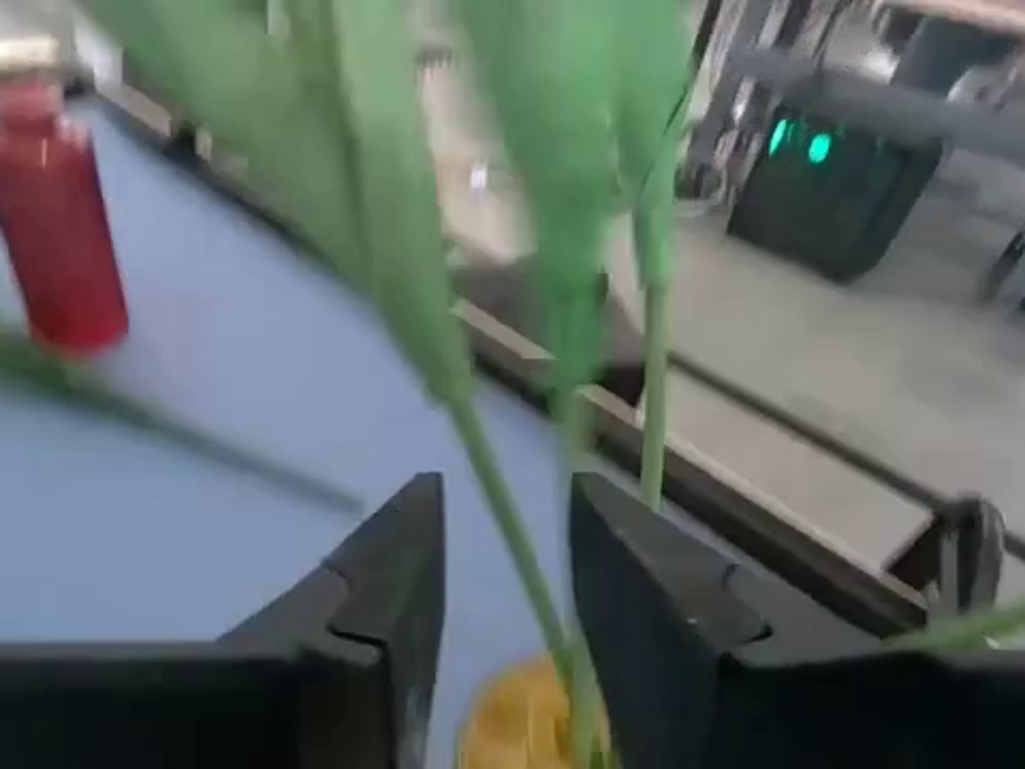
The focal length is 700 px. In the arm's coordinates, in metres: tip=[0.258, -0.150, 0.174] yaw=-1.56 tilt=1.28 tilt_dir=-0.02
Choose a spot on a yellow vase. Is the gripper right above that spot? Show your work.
Yellow vase: pixel (513, 738)
Spot straight below the gripper: below the picture
Offset right in the picture ≈ 0.017 m
Offset up in the picture ≈ 0.013 m
Picture right, in the arm's axes = (cos(yaw), sin(yaw)) = (cos(-1.56), sin(-1.56)) = (0.011, -1.000)
Picture up, in the arm's axes = (-sin(yaw), cos(yaw)) = (1.000, 0.011)
Move = offset right × picture right + offset up × picture up = 0.017 × (0.011, -1.000) + 0.013 × (1.000, 0.011) = (0.013, -0.017) m
Goal = tip + move = (0.258, -0.150) + (0.013, -0.017) = (0.271, -0.167) m
Distance to move = √(0.013² + (-0.017)²) = 0.021 m
Lined up (within 0.02 m)? 0.021 ≥ 0.02, so no
